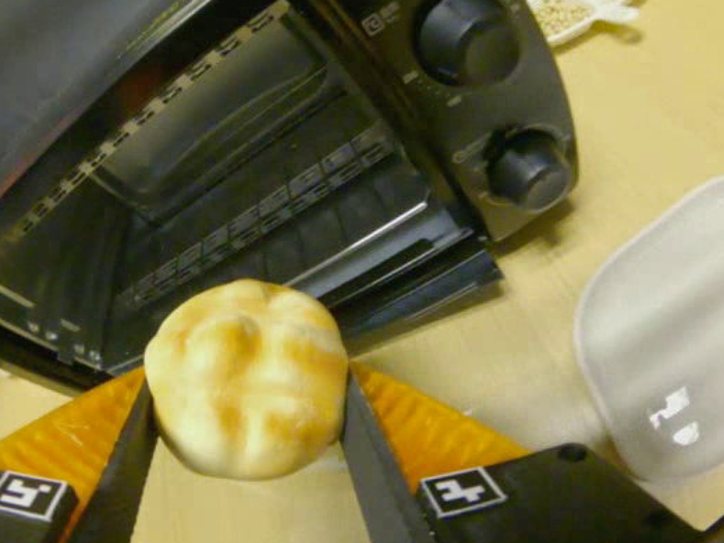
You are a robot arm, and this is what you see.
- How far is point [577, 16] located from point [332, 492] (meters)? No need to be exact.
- Around 0.41 m.
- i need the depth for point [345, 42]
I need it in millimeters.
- Around 127 mm.
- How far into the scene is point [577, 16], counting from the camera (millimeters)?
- Around 276 mm.
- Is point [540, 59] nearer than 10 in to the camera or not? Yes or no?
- Yes.
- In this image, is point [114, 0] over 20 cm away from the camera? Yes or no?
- Yes.
